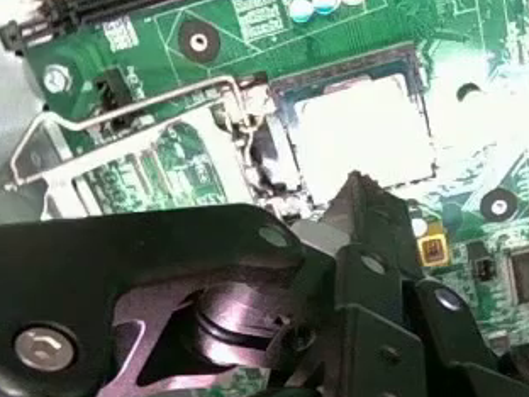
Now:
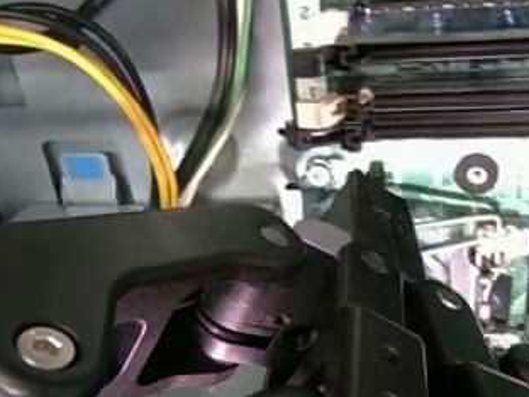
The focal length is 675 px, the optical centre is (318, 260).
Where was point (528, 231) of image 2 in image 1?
[266, 87]
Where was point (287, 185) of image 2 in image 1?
[43, 107]
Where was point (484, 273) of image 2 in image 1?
[237, 136]
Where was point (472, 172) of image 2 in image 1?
[194, 40]
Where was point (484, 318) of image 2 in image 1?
[255, 182]
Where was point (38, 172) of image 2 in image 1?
out of view
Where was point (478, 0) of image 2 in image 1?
out of view
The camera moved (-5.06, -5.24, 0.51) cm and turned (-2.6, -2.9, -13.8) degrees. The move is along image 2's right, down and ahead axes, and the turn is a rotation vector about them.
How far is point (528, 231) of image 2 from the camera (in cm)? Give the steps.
In image 1: (266, 87)
Lens distortion: small
Without the rotation = (266, 87) rotated by (2.6, 2.9, 13.8) degrees = (346, 51)
Disparity in x = 346 − 528 = -182 px
Pixels from centre = 346 − 318 = 28 px
Depth = (focal length × move right − pixels from centre × move ahead) ÷ disparity = (675 × (-5.06) − 28 × 0.51) ÷ (-182) = (-3415.5 − 14.28) ÷ (-182) = -3429.78 ÷ (-182) = 18.8 cm
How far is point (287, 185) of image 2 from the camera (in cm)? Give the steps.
In image 1: (43, 107)
Lens distortion: small
Without the rotation = (43, 107) rotated by (2.6, 2.9, 13.8) degrees = (126, 21)
Disparity in y = 21 − 185 = -164 px
Pixels from centre = 21 − 260 = -239 px
Depth = (focal length × move down − pixels from centre × move ahead) ÷ disparity = (675 × (-5.24) − (-239) × 0.51) ÷ (-164) = (-3537 − (-121.89)) ÷ (-164) = -3415.11 ÷ (-164) = 20.8 cm
